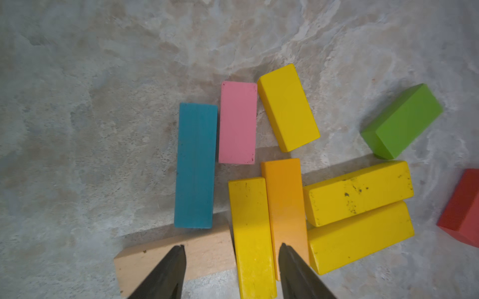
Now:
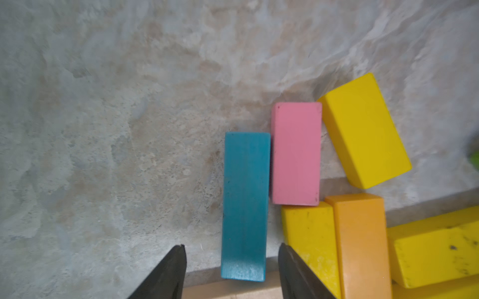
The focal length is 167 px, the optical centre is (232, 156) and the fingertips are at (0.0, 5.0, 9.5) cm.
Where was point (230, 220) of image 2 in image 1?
[182, 177]
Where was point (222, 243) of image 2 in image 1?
[176, 197]
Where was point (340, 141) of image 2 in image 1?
[272, 115]
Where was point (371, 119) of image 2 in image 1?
[293, 99]
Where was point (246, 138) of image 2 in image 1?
[197, 108]
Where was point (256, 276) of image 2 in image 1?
[204, 225]
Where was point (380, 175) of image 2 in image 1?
[299, 141]
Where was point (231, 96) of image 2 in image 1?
[187, 75]
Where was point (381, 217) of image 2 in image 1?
[299, 173]
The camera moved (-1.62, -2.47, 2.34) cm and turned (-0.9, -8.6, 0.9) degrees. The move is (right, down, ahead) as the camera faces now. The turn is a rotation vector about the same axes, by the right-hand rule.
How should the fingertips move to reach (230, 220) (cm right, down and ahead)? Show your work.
Same point in image 1: (182, 177)
Lens distortion: small
With the camera's turn undone = (182, 177) rotated by (0.9, 8.6, -0.9) degrees = (209, 174)
Disparity in y = 174 − 220 = -46 px
Pixels from centre = 174 − 156 = 18 px
Depth = (focal length × move down − pixels from centre × move ahead) ÷ disparity = (167 × (-2.47) − 18 × 2.34) ÷ (-46) = (-412.49 − 42.12) ÷ (-46) = -454.61 ÷ (-46) = 9.9 cm
Right of the camera ≈ -0.1 cm
Down from the camera ≈ 3.5 cm
Offset = (right, down, depth) − fingertips = (-0.1, 3.5, 9.9) − (0.0, 5.0, 9.5) = (-0.1, -1.5, 0.4) cm
Would the fingertips close on that exact spot? maybe
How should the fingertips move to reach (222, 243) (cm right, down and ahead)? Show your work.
Same point in image 1: (176, 197)
Lens distortion: small
With the camera's turn undone = (176, 197) rotated by (0.9, 8.6, -0.9) degrees = (203, 193)
Disparity in y = 193 − 243 = -50 px
Pixels from centre = 193 − 156 = 37 px
Depth = (focal length × move down − pixels from centre × move ahead) ÷ disparity = (167 × (-2.47) − 37 × 2.34) ÷ (-50) = (-412.49 − 86.58) ÷ (-50) = -499.07 ÷ (-50) = 10.0 cm
Right of the camera ≈ -0.6 cm
Down from the camera ≈ 4.8 cm
Offset = (right, down, depth) − fingertips = (-0.6, 4.8, 10.0) − (0.0, 5.0, 9.5) = (-0.6, -0.2, 0.5) cm
Would the fingertips close on that exact spot? maybe
